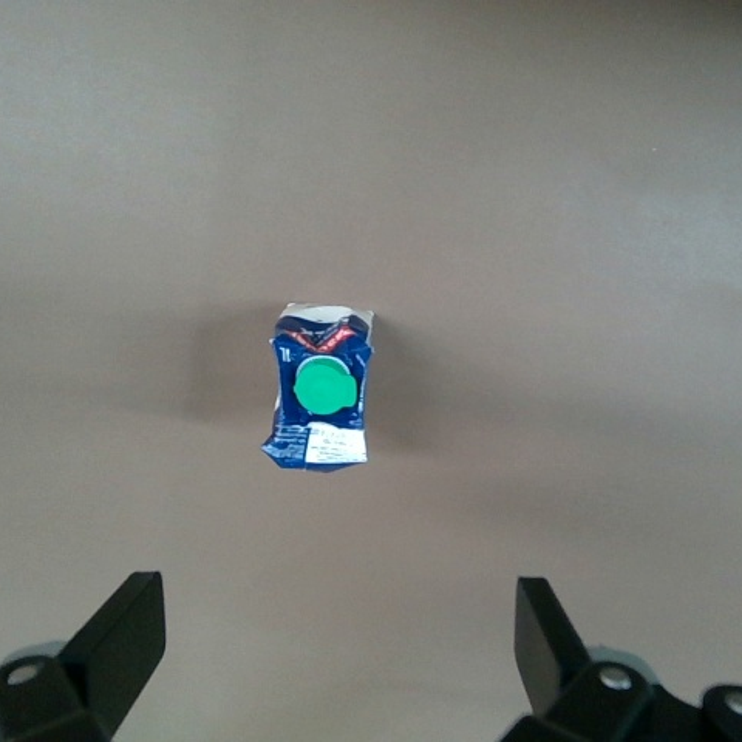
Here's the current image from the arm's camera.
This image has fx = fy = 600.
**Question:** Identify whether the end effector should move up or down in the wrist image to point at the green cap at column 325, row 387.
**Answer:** Up.

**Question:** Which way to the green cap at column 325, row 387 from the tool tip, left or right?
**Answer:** Left.

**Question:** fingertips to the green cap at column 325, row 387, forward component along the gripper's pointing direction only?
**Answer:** 18.2 centimetres.

